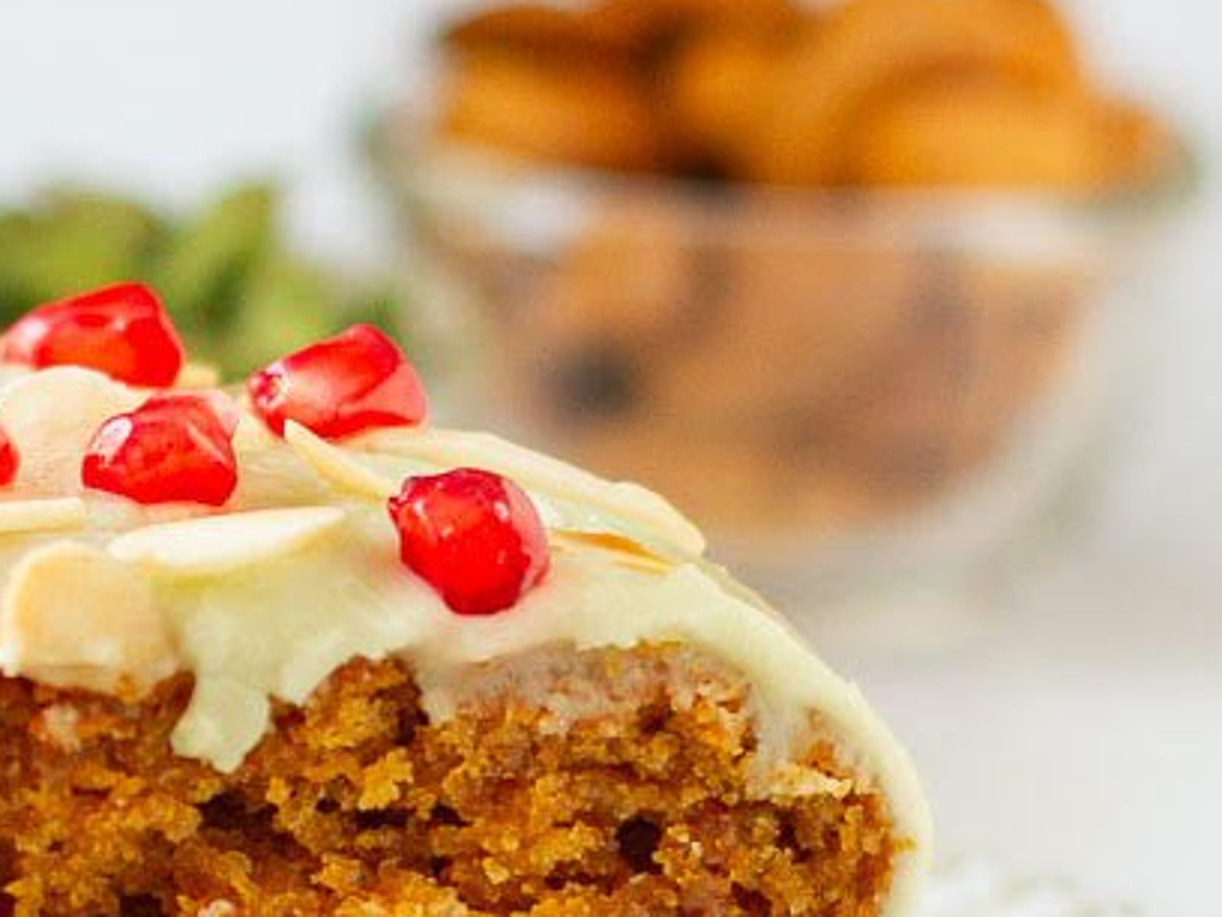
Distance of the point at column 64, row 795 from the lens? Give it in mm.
around 439 mm
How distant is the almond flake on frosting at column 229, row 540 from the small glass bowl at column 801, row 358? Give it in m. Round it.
around 0.20 m
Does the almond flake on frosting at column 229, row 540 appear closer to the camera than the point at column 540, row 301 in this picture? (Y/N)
Y
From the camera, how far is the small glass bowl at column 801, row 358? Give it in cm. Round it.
around 62 cm
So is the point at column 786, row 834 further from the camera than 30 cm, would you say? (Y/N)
Y
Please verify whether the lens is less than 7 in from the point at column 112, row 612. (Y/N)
N
